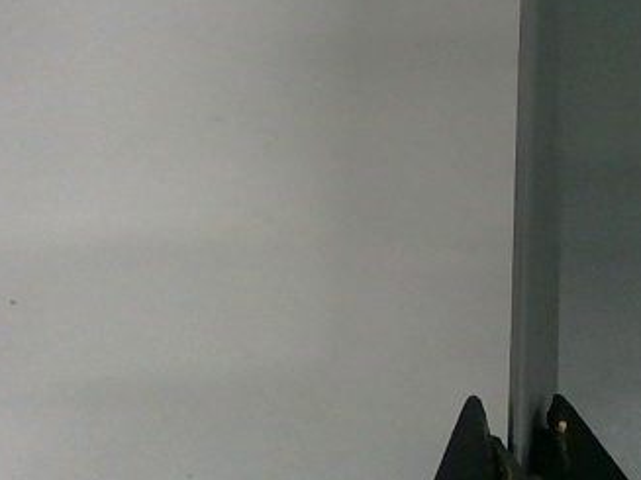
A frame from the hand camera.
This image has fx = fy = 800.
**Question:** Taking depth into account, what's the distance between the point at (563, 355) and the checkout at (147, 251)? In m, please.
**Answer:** Around 0.123 metres

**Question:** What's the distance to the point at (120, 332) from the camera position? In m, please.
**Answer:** Around 0.204 metres

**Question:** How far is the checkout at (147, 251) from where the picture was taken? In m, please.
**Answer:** Around 0.208 metres

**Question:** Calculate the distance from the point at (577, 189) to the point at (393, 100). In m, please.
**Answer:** Around 0.106 metres

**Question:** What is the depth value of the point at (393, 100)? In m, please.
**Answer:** Around 0.216 metres

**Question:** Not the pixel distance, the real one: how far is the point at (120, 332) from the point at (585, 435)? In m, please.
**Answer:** Around 0.143 metres

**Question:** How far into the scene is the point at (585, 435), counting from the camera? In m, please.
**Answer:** Around 0.083 metres

